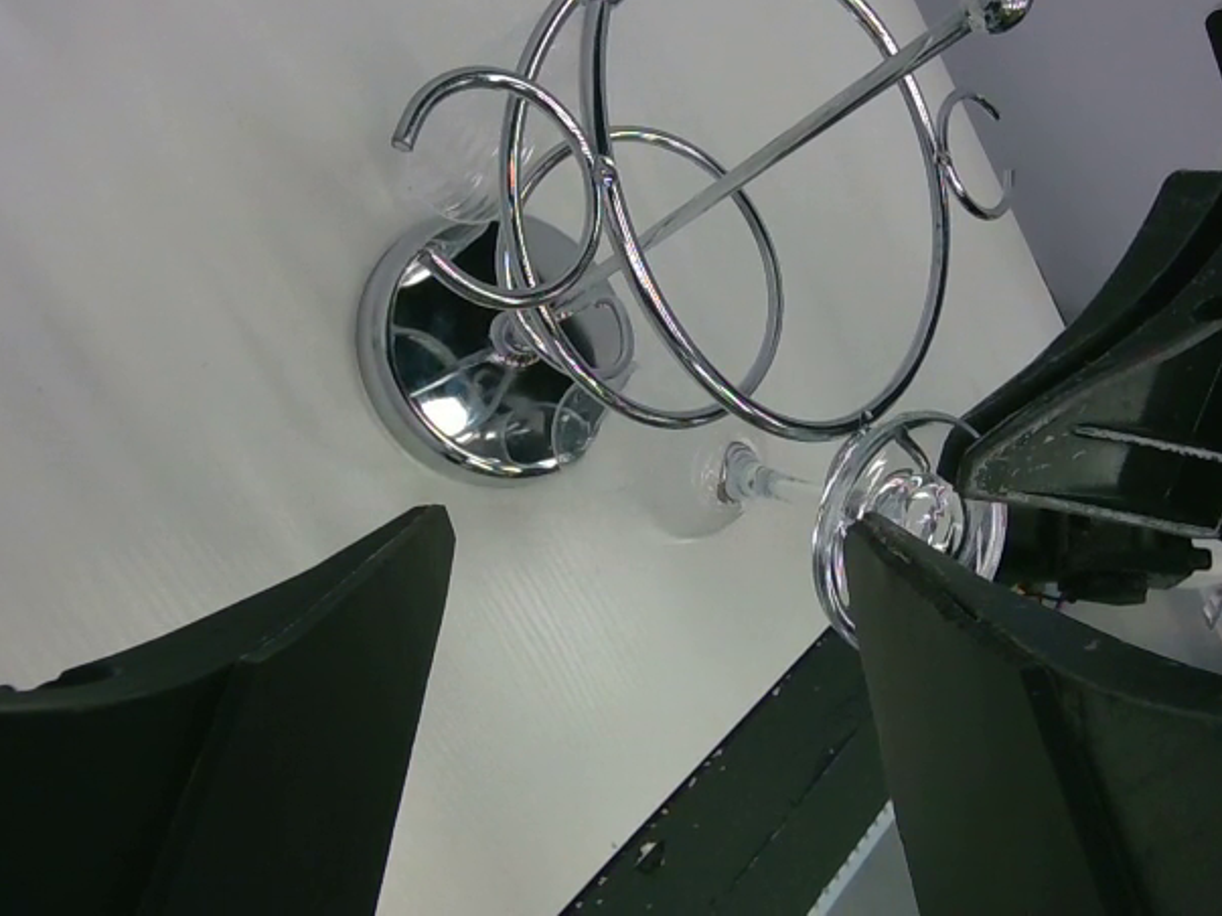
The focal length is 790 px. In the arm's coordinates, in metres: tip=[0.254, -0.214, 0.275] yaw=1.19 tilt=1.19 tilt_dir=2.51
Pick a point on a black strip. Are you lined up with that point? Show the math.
Black strip: pixel (771, 815)
Where the gripper would land if lowered straight down: (351, 588)
Gap right in the picture ≈ 0.251 m
Gap up in the picture ≈ -0.126 m
Picture right, in the arm's axes = (cos(yaw), sin(yaw)) = (cos(1.19), sin(1.19)) = (0.372, 0.928)
Picture up, in the arm's axes = (-sin(yaw), cos(yaw)) = (-0.928, 0.372)
Move = gap right × picture right + gap up × picture up = 0.251 × (0.372, 0.928) + (-0.126) × (-0.928, 0.372) = (0.210, 0.186) m
New position = tip + move = (0.254, -0.214) + (0.210, 0.186) = (0.464, -0.028) m
Length of the move = √(0.210² + 0.186²) = 0.281 m
Lined up (within 0.02 m)? 0.281 ≥ 0.02, so no
